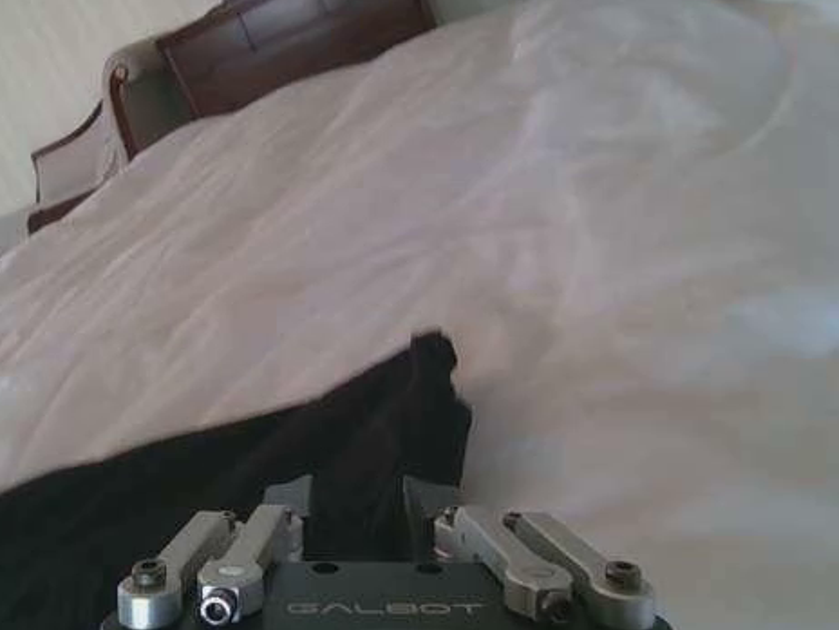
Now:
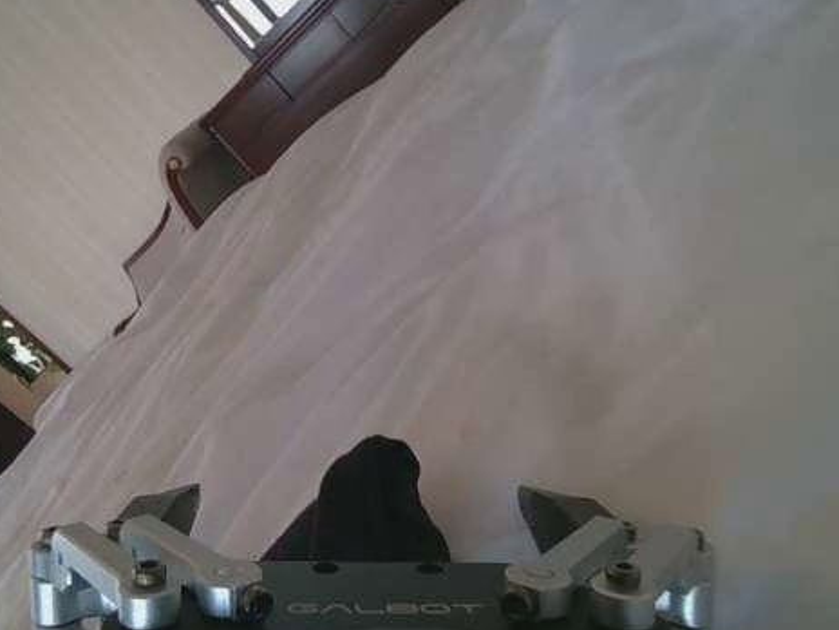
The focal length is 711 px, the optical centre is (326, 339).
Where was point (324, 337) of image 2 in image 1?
[321, 267]
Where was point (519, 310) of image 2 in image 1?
[491, 280]
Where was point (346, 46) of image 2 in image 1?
[318, 18]
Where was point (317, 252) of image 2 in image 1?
[310, 202]
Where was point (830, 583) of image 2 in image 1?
[646, 424]
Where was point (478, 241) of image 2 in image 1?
[459, 230]
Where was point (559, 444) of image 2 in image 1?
[512, 357]
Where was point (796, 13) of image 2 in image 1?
[703, 148]
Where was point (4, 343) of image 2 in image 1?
out of view
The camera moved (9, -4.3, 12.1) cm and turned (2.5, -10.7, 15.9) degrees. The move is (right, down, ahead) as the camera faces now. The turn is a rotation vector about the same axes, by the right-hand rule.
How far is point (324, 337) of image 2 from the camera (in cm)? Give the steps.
Match in image 1: (321, 267)
Lens distortion: small
With the camera's turn undone = (321, 267) rotated by (-2.5, 10.7, -15.9) degrees = (438, 283)
Shift in x = 438 - 324 = 114 px
Pixels from centre = 438 - 326 = 112 px
Depth = (focal length · move right - pixels from centre · move ahead) / shift = (711 · 9 - 112 · 12.1) / 114 = (6399 - 1355.2) / 114 = 5043.8 / 114 = 44.2 cm
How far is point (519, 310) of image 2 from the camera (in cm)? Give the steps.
Match in image 1: (491, 280)
Lens distortion: small
With the camera's turn undone = (491, 280) rotated by (-2.5, 10.7, -15.9) degrees = (616, 244)
Shift in x = 616 - 519 = 97 px
Pixels from centre = 616 - 326 = 290 px
Depth = (focal length · move right - pixels from centre · move ahead) / shift = (711 · 9 - 290 · 12.1) / 97 = (6399 - 3509) / 97 = 2890 / 97 = 29.8 cm
